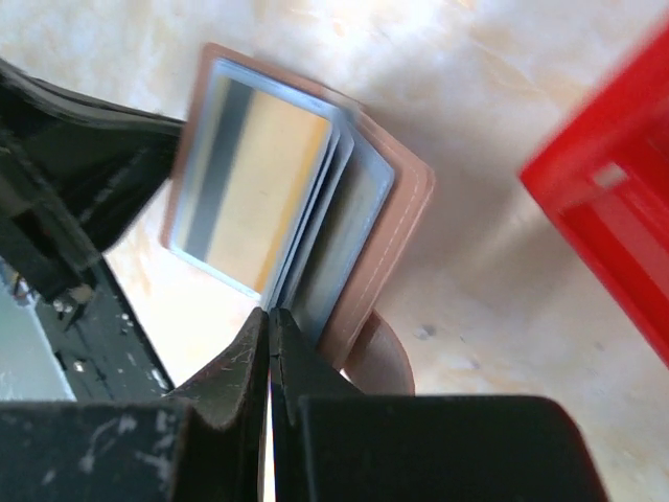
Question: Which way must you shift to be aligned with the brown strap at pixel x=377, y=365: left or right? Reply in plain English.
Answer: To reach the brown strap at pixel x=377, y=365, the hand has to go right.

